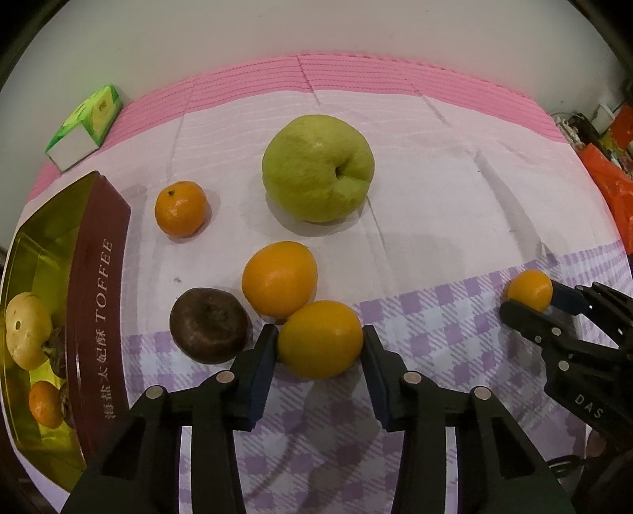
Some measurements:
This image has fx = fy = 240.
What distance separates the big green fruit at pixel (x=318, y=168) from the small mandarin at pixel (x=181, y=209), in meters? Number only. 0.088
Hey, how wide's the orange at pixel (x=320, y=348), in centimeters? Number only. 3.9
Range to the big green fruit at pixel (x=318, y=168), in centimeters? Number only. 11.3
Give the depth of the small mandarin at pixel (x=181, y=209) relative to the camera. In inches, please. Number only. 5.2
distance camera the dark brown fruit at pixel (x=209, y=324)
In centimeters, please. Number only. 10.6
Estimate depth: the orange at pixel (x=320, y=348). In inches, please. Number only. 3.9
